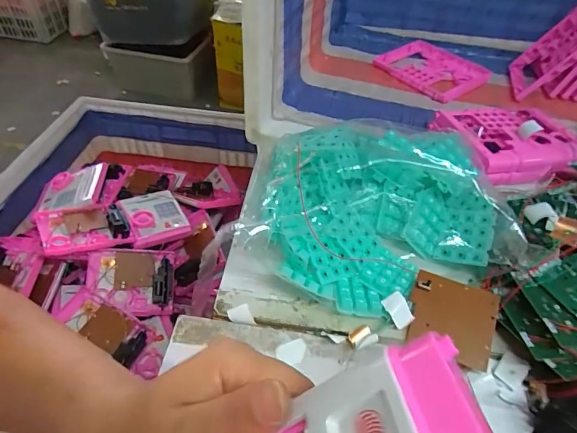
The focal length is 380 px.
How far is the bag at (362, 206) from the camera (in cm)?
39.1
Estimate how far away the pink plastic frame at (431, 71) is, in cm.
68.5
